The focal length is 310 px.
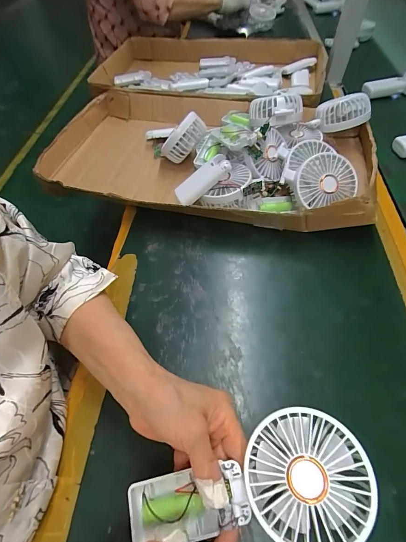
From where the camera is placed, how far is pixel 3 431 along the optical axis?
8.91 inches

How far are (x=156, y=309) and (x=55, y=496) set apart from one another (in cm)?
20.1

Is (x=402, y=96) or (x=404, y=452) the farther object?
(x=402, y=96)

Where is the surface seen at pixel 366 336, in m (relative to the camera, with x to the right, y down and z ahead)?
(0.193, 0.076, 0.366)

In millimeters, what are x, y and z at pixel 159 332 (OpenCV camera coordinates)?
(-53, 74, 375)

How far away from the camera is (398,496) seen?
0.918ft

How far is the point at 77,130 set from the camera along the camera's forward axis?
58.7 cm

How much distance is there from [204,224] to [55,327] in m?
0.256

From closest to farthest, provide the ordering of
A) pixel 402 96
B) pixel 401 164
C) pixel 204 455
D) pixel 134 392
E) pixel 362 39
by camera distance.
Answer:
pixel 204 455 → pixel 134 392 → pixel 401 164 → pixel 402 96 → pixel 362 39

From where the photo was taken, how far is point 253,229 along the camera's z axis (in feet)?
1.526

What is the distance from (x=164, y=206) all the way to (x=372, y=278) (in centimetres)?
30.2

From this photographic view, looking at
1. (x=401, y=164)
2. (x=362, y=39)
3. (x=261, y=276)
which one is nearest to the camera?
(x=261, y=276)

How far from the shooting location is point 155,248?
452 mm

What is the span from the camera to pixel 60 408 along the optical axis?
31.3 centimetres

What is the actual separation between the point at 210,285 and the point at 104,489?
0.239 m

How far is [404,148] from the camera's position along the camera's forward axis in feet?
1.805

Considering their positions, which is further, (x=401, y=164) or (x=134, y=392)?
(x=401, y=164)

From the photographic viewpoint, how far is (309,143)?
0.465 metres

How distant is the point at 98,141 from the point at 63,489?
0.599 metres

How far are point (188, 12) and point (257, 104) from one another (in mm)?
553

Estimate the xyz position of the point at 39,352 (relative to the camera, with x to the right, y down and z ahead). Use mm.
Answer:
(-134, 66, 254)

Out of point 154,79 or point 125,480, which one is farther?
point 154,79

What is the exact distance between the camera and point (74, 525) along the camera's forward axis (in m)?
0.276
